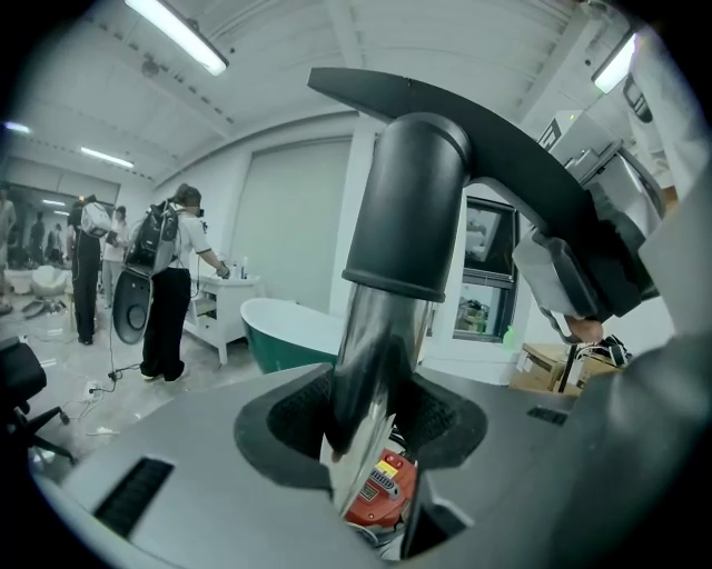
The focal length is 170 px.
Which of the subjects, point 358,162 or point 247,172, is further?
point 247,172

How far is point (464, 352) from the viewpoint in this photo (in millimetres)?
1283

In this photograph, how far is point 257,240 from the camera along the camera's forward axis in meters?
1.85

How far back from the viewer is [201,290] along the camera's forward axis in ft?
4.04

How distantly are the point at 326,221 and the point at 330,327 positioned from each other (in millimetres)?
1067

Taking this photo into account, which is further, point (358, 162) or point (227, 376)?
point (358, 162)

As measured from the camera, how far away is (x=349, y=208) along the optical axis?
1.48 metres

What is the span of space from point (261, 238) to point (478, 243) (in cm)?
241.2

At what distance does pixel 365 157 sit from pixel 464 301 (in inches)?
68.96

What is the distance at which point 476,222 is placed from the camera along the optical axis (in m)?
1.47

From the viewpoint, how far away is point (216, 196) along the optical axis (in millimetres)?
1832

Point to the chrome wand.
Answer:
[374, 332]

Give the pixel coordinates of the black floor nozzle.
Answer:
[490,145]

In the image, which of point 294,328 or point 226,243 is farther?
point 226,243

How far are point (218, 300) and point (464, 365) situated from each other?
2229 mm

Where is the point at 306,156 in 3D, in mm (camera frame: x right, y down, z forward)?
(-636, -1551, 1741)

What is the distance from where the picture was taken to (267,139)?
1.69 meters

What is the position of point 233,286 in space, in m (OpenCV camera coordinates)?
(-1.134, 0.040, 1.322)

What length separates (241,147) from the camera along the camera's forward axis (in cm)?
177.4
